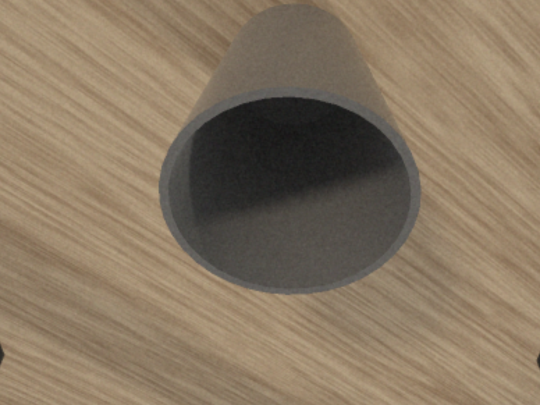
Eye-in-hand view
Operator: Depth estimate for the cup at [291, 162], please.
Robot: 257 millimeters
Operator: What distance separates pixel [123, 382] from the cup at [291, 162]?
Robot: 230 millimeters
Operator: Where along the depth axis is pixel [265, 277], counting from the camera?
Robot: 213 millimeters
